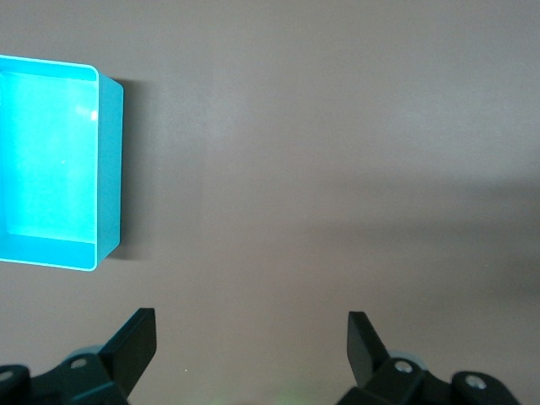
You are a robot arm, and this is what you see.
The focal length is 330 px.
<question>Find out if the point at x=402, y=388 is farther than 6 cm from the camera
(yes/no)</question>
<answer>yes</answer>
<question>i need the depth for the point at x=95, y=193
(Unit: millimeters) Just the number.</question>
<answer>514</answer>
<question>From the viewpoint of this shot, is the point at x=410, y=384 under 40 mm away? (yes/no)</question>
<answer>no</answer>
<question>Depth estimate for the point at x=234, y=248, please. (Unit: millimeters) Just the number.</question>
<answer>628</answer>
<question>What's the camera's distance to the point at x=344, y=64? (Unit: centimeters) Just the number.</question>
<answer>57.0</answer>
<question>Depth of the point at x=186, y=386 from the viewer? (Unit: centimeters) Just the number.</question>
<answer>67.9</answer>
